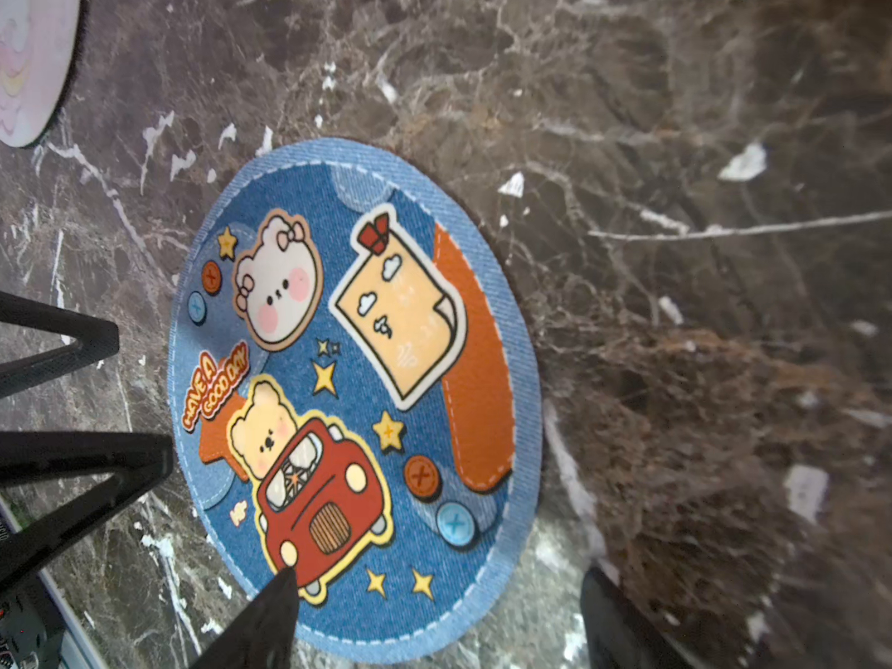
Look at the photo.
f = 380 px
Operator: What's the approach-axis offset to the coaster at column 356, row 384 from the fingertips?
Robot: 5.0 cm
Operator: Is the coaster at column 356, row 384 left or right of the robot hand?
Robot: Left
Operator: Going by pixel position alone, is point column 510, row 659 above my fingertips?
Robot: No
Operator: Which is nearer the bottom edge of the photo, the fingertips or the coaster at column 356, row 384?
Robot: The fingertips
